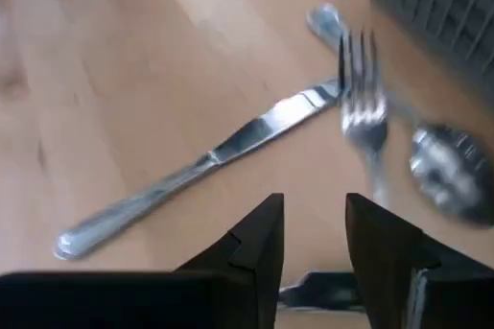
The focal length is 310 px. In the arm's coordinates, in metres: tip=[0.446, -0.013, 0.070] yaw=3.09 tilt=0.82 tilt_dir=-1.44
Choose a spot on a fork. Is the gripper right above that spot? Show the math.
Fork: at (365, 108)
Going straight down, the gripper lands at: (332, 242)
Error right in the image ≈ 0.026 m
Error up in the image ≈ 0.080 m
Image right, in the arm's axes = (cos(yaw), sin(yaw)) = (cos(3.09), sin(3.09)) = (-0.999, 0.052)
Image up, in the arm's axes = (-sin(yaw), cos(yaw)) = (-0.052, -0.999)
Move = error right × image right + error up × image up = 0.026 × (-0.999, 0.052) + 0.080 × (-0.052, -0.999) = (-0.030, -0.079) m
Goal = tip + move = (0.446, -0.013) + (-0.030, -0.079) = (0.416, -0.092) m
Length of the move = √((-0.030)² + (-0.079)²) = 0.085 m
Lined up (within 0.02 m)? 0.085 ≥ 0.02, so no
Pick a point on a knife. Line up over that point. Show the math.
Knife: at (202, 166)
Going straight down, the gripper lands at: (332, 242)
Error right in the image ≈ -0.080 m
Error up in the image ≈ 0.048 m
Image right, in the arm's axes = (cos(yaw), sin(yaw)) = (cos(3.09), sin(3.09)) = (-0.999, 0.052)
Image up, in the arm's axes = (-sin(yaw), cos(yaw)) = (-0.052, -0.999)
Move = error right × image right + error up × image up = -0.080 × (-0.999, 0.052) + 0.048 × (-0.052, -0.999) = (0.077, -0.052) m
Goal = tip + move = (0.446, -0.013) + (0.077, -0.052) = (0.523, -0.065) m
Length of the move = √(0.077² + (-0.052)²) = 0.093 m
Lined up already (within 0.02 m)? 0.093 ≥ 0.02, so no
